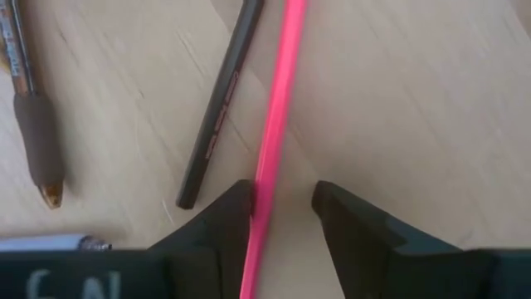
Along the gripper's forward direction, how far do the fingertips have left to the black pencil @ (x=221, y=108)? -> Still 0.3 inches.
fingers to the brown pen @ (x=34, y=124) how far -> Looks like 4.0 inches.
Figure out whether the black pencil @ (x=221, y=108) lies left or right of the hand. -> The black pencil @ (x=221, y=108)? left.
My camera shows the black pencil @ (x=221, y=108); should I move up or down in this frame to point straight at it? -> Needs to go up.
